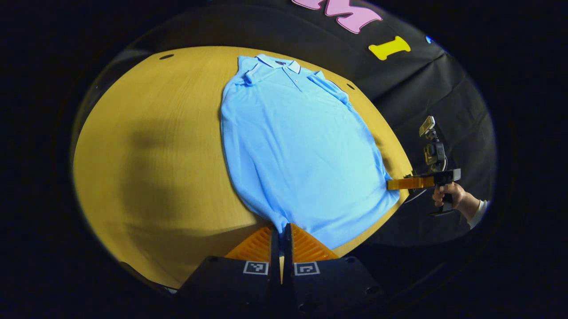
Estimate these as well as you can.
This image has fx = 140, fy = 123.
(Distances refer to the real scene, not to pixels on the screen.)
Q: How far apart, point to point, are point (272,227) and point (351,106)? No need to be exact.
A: 0.44 m.
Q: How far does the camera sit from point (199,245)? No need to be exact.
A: 0.09 m.
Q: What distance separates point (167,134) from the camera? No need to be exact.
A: 0.13 m.
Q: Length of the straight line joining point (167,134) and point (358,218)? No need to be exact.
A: 0.31 m.
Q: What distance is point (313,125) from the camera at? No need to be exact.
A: 0.25 m.
